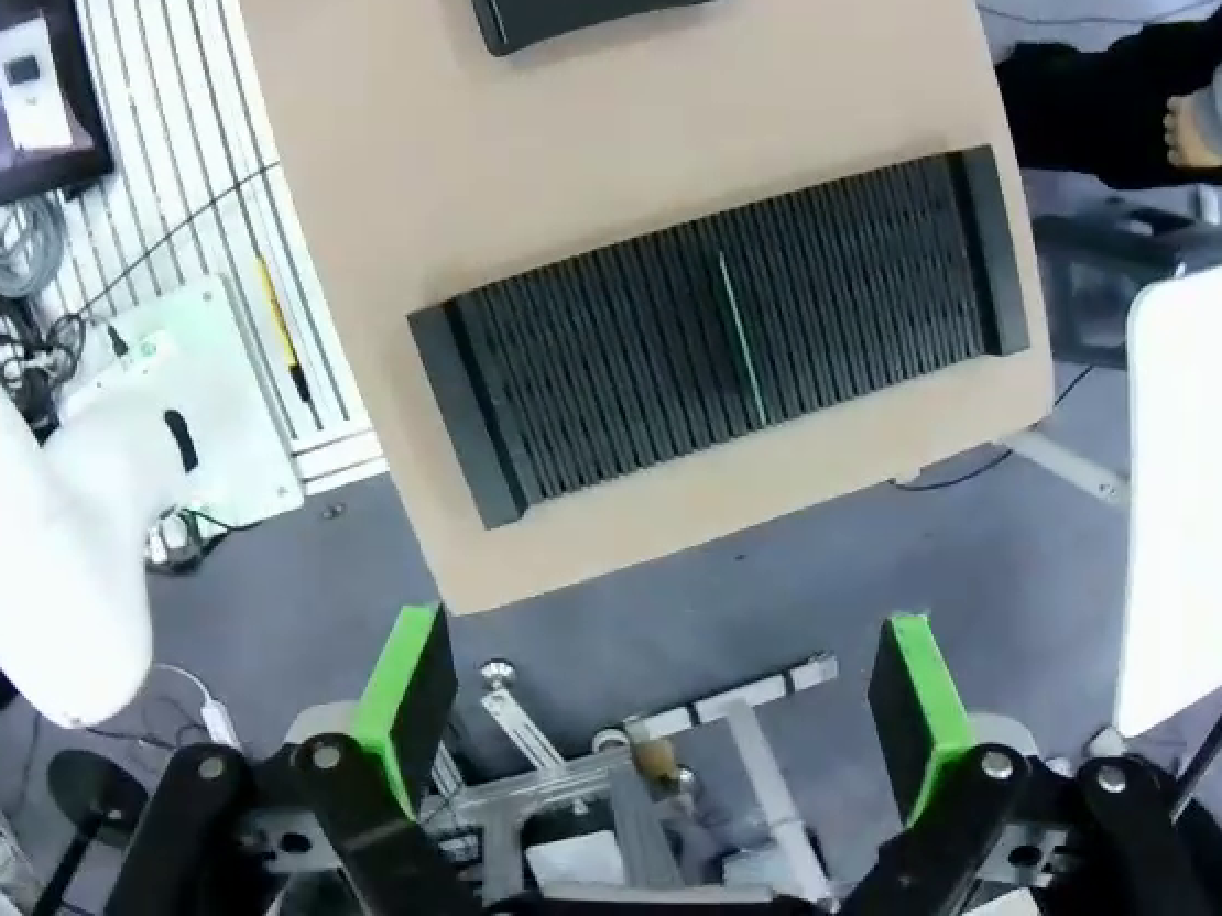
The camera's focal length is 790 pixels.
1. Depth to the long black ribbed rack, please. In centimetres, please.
about 60.9 centimetres
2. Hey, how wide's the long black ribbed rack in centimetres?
about 17.5 centimetres
